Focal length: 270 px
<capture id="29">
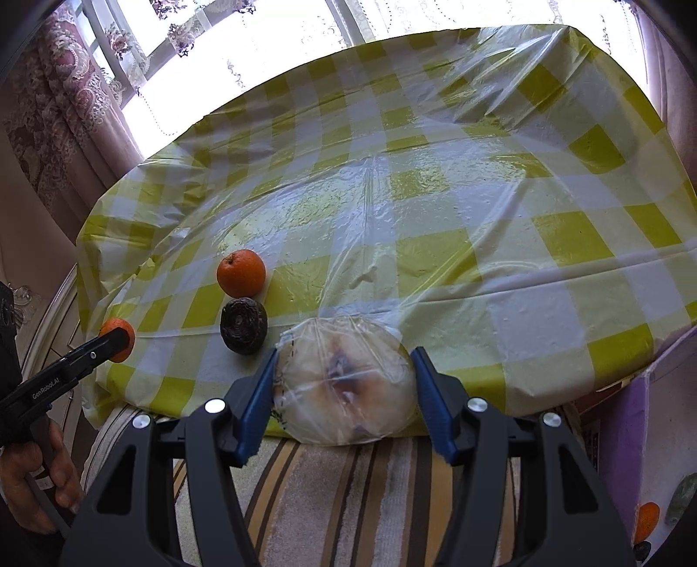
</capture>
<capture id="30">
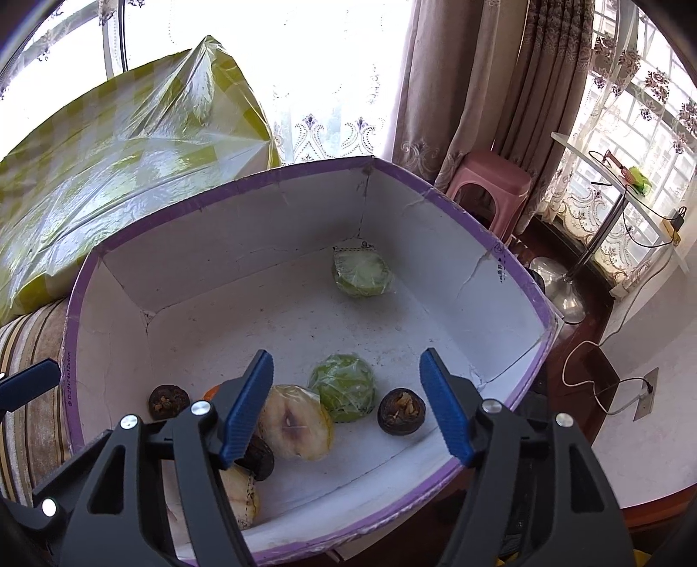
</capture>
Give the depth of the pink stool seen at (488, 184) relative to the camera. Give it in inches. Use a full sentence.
The camera is separated from the pink stool seen at (488, 184) by 32.9 in.

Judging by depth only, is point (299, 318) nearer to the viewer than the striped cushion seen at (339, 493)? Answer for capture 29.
No

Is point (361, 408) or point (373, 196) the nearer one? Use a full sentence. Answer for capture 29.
Comparing how far point (361, 408) and point (373, 196) are from the camera, the nearer is point (361, 408).

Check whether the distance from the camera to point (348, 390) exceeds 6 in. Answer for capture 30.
Yes

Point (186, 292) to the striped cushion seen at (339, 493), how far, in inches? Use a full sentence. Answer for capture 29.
The straight-line distance between point (186, 292) and the striped cushion seen at (339, 493) is 11.2 in.

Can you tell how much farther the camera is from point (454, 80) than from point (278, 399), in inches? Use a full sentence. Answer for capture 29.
The depth gap between point (278, 399) and the farther point (454, 80) is 9.2 in.

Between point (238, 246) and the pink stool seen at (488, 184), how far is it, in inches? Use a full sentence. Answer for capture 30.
A string stretched from the pink stool seen at (488, 184) to point (238, 246) would measure 36.1 in.

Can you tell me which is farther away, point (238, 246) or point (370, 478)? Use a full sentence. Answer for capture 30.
Comparing point (238, 246) with point (370, 478), the object at greater depth is point (238, 246).

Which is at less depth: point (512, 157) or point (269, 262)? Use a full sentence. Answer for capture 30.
Of the two, point (512, 157) and point (269, 262), the one nearest the camera is point (269, 262).

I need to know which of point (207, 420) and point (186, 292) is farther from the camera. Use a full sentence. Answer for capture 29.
Between point (207, 420) and point (186, 292), the more distant from the lens is point (186, 292).

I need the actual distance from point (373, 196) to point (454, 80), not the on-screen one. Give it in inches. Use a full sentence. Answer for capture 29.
The distance separating point (373, 196) and point (454, 80) is roughly 12.3 in.

